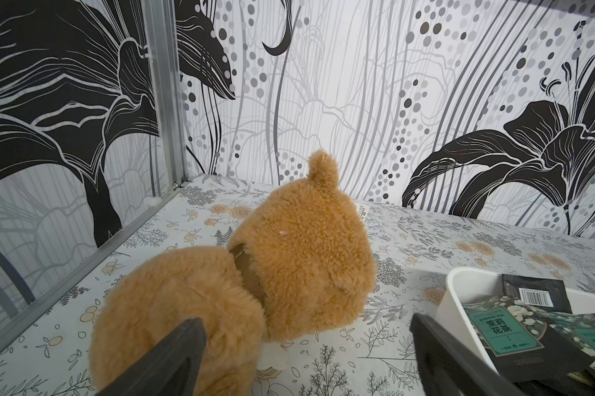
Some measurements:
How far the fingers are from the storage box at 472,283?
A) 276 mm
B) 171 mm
A
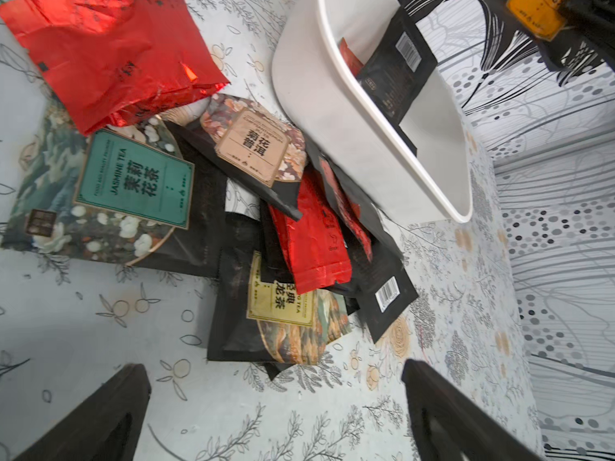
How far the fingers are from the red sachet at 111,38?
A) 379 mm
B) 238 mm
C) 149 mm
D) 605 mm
C
